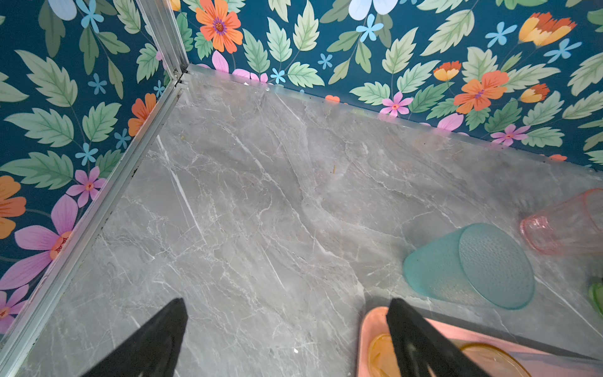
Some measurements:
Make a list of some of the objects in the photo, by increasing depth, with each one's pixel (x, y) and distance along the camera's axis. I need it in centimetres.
- teal plastic cup: [479, 264], 21.2 cm
- pink tray: [374, 324], 28.1 cm

